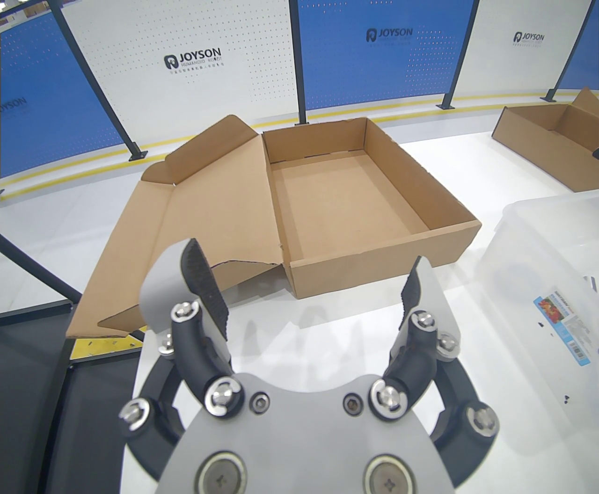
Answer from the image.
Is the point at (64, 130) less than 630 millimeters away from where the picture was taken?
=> Nope
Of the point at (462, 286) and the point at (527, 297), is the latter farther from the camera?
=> Nope
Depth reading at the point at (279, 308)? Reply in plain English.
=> The point at (279, 308) sits about 267 millimeters away.
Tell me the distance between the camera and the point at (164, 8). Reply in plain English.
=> 1150 millimeters, roughly.
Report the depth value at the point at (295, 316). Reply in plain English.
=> Maybe 258 millimeters.
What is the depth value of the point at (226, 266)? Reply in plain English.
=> About 201 millimeters.
